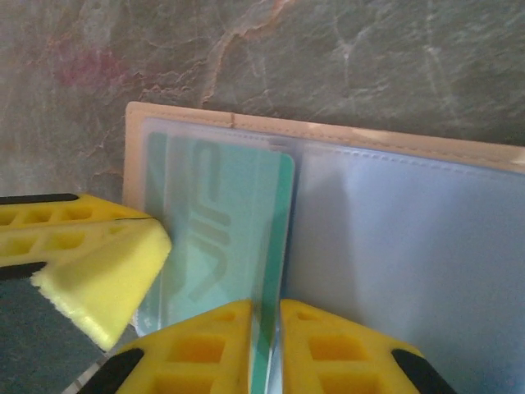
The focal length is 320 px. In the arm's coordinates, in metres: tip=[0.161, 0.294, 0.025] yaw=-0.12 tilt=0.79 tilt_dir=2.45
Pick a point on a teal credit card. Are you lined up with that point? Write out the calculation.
Teal credit card: at (219, 197)
Spot straight below the gripper: (270, 313)
Offset right in the image ≈ -0.021 m
Offset up in the image ≈ 0.034 m
Image right, in the arm's axes = (cos(yaw), sin(yaw)) = (cos(-0.12), sin(-0.12)) = (0.993, -0.120)
Image up, in the arm's axes = (-sin(yaw), cos(yaw)) = (0.120, 0.993)
Move = offset right × image right + offset up × image up = -0.021 × (0.993, -0.120) + 0.034 × (0.120, 0.993) = (-0.017, 0.036) m
New position = tip + move = (0.161, 0.294) + (-0.017, 0.036) = (0.144, 0.330) m
Distance to move = √((-0.017)² + 0.036²) = 0.040 m
Lined up (within 0.02 m)? 0.040 ≥ 0.02, so no
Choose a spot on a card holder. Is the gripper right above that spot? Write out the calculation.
Card holder: at (407, 244)
Spot straight below the gripper: (270, 313)
Offset right in the image ≈ 0.036 m
Offset up in the image ≈ 0.025 m
Image right, in the arm's axes = (cos(yaw), sin(yaw)) = (cos(-0.12), sin(-0.12)) = (0.993, -0.120)
Image up, in the arm's axes = (-sin(yaw), cos(yaw)) = (0.120, 0.993)
Move = offset right × image right + offset up × image up = 0.036 × (0.993, -0.120) + 0.025 × (0.120, 0.993) = (0.039, 0.021) m
New position = tip + move = (0.161, 0.294) + (0.039, 0.021) = (0.200, 0.315) m
Distance to move = √(0.039² + 0.021²) = 0.044 m
Lined up (within 0.02 m)? 0.044 ≥ 0.02, so no
